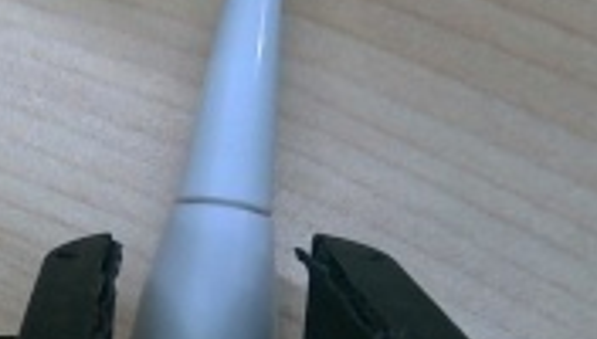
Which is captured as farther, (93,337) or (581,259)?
(581,259)

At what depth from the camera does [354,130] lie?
0.136m

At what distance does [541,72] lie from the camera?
14.2 centimetres

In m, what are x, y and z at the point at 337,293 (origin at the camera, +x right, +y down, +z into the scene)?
(0.004, 0.014, 0.087)

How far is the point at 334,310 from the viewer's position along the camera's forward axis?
0.087 meters

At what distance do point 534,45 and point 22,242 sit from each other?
0.319 ft

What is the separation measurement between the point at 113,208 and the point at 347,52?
50mm

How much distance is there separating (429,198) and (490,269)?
16 mm

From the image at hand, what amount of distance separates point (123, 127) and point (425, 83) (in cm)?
5.4

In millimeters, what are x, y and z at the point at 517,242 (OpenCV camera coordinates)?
(36, 13, 135)

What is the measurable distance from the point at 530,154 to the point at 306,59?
0.138 feet

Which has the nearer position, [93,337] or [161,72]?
[93,337]

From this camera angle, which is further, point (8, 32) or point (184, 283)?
point (8, 32)

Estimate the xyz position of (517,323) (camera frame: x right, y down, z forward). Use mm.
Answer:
(36, 26, 132)

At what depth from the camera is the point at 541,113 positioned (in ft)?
0.461

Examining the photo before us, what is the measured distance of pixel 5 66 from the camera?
132 mm

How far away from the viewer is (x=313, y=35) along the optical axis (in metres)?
0.139

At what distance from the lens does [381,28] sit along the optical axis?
0.463 feet

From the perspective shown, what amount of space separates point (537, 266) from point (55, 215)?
3.30 inches

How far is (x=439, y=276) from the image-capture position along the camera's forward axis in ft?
0.435

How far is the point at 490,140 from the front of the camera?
0.455ft
